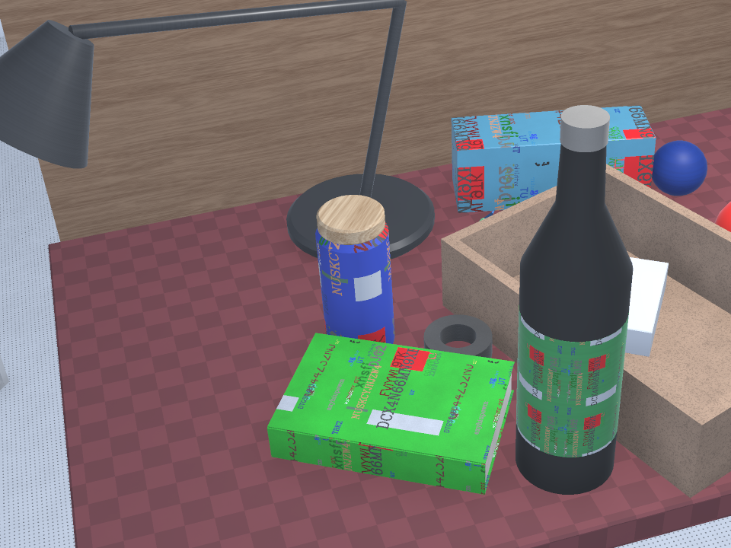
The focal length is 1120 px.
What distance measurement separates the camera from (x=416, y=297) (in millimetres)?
1053

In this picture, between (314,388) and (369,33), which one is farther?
(369,33)

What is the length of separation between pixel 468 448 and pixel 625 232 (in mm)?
337

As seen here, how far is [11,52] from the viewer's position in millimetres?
877

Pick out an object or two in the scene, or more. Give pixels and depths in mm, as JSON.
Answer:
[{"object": "jar", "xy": [355, 269], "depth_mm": 920}]

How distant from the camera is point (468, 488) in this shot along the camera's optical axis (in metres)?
0.853

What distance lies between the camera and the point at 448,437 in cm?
85.7

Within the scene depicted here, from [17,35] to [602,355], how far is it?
0.858 metres

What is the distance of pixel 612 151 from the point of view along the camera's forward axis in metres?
1.124

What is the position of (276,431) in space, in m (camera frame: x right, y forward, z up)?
(-0.069, 0.878, -0.123)

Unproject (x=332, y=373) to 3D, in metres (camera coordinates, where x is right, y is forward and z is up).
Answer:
(-0.027, 0.925, -0.082)

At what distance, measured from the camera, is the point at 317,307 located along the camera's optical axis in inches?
41.35

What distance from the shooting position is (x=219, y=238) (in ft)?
3.785

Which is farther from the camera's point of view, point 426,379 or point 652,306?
point 652,306

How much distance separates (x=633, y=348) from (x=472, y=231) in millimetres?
174

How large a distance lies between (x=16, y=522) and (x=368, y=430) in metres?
1.282

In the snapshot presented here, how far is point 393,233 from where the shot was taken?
3.642 feet
